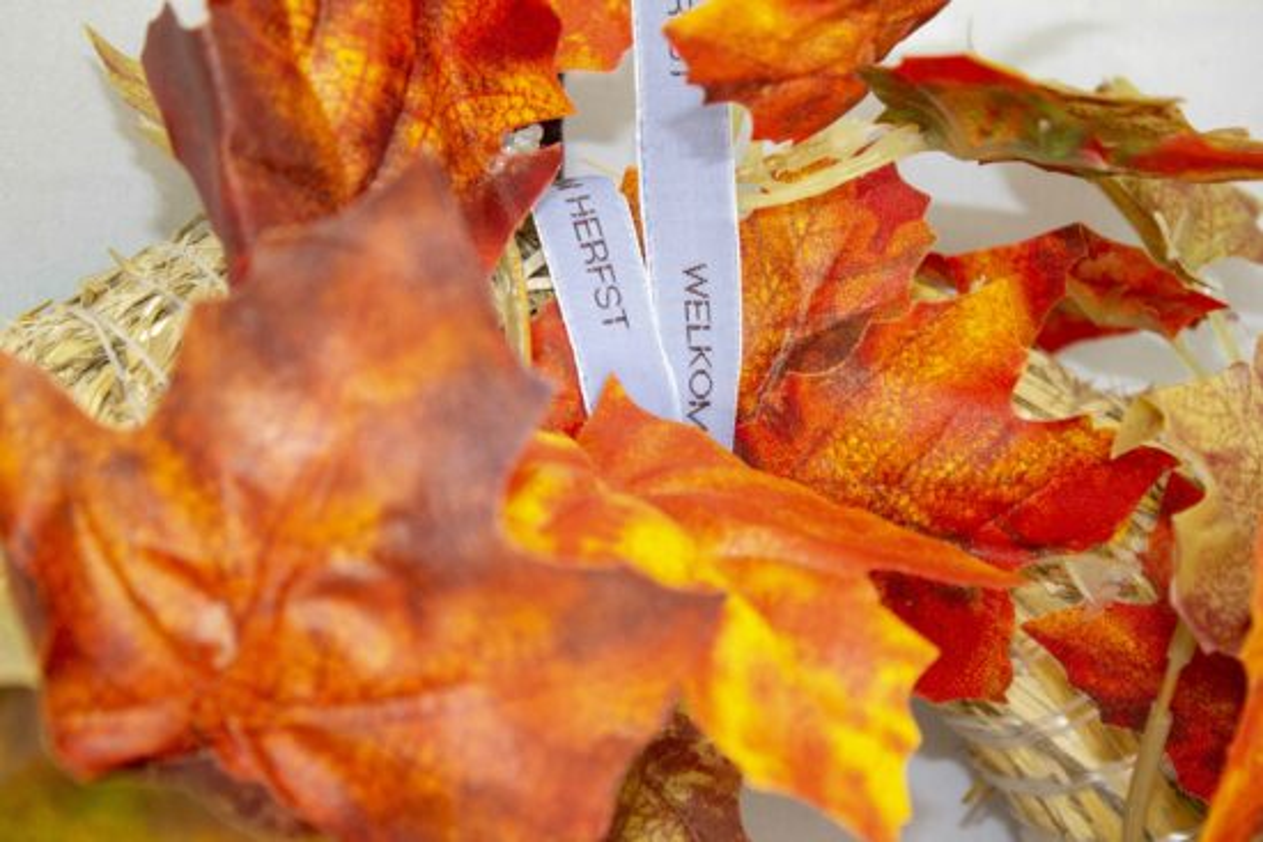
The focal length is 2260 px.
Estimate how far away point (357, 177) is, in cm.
32.4
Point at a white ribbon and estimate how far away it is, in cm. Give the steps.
Location: (605, 292)
Endpoints: (568, 180), (646, 409)
Span in the image = √((646 - 568)² + (409 - 180)²) = 242 px
Physical span ≈ 4.0 cm
Distance from the camera = focal length × physical span / span in the image = 2260 × 4.0 / 242 = 37.4 cm
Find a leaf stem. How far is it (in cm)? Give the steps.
Location: (515, 301)
Endpoints: (510, 239), (522, 363)
Span in the image = √((522 - 510)² + (363 - 239)²) = 125 px
Physical span ≈ 2.0 cm
Distance from the camera = focal length × physical span / span in the image = 2260 × 2.0 / 125 = 36.2 cm
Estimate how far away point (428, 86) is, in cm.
33.7
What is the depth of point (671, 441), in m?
0.330
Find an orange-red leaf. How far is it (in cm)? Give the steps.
Location: (954, 453)
Endpoints: (894, 324), (1009, 673)
Span in the image = √((1009 - 894)² + (673 - 324)²) = 367 px
Physical span ≈ 5.9 cm
Distance from the camera = focal length × physical span / span in the image = 2260 × 5.9 / 367 = 36.3 cm
